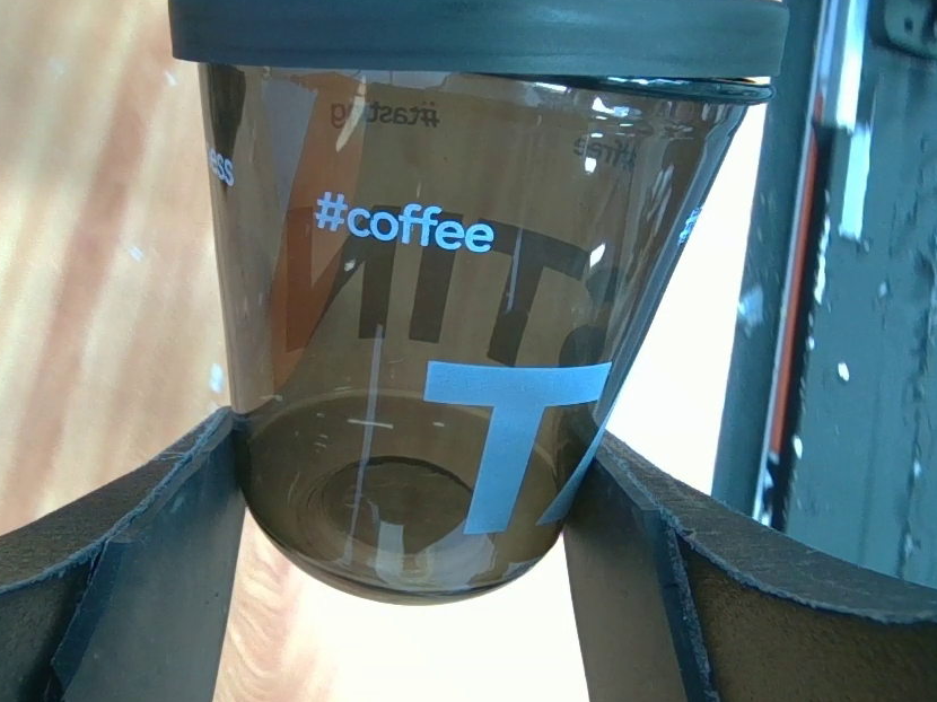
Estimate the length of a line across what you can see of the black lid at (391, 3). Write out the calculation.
Actual size ≈ 7.0 cm
Edge pixels: (169, 3), (779, 3)
Size in pixels = 779 − 169 = 610 px
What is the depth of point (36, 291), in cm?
25.8
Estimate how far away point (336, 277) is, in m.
0.094
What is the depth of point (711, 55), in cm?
7.7
